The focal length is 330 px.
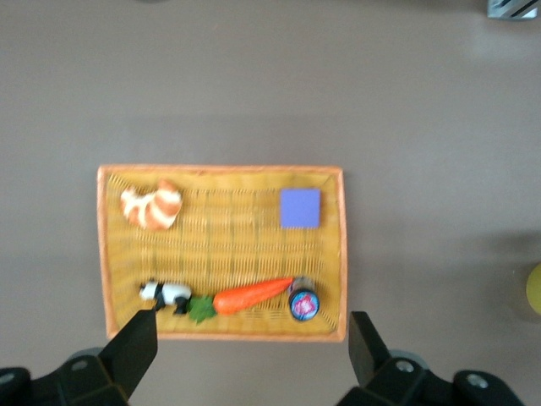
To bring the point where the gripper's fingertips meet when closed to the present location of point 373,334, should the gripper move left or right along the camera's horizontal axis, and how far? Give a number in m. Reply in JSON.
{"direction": "right", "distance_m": 0.049}

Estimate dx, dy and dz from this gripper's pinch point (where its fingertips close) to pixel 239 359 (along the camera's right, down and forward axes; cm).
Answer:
(-5.1, 21.8, 43.7)

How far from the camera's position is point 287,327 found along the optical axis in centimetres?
54.8

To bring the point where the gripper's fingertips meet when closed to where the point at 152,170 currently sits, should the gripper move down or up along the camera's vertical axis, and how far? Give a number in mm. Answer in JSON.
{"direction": "up", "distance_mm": 120}

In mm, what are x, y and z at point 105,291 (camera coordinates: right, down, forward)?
(-274, 138, 532)

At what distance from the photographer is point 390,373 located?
10.1cm

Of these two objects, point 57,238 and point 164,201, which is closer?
point 164,201

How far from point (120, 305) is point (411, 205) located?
0.537 m

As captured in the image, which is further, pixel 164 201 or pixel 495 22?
pixel 495 22

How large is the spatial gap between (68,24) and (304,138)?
463mm

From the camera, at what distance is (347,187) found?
1.924 ft

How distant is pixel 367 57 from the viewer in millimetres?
576

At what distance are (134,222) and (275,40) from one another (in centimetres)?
39.8

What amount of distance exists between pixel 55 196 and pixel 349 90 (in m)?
0.562

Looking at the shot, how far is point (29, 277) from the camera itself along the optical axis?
1.951 ft

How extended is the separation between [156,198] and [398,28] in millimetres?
512

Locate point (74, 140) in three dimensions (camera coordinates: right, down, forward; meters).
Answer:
(-0.356, -0.118, 0.584)

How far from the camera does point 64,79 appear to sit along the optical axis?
0.578m

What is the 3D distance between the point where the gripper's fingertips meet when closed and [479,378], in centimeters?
10.0

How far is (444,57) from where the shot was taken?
576 mm

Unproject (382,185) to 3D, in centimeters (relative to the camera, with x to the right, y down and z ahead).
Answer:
(19.6, -3.8, 58.6)

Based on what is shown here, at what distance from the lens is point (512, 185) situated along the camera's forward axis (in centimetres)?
58.6

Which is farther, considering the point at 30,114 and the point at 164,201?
the point at 30,114

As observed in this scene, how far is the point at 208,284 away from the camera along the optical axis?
0.588 metres

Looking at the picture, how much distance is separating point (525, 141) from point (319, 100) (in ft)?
1.241
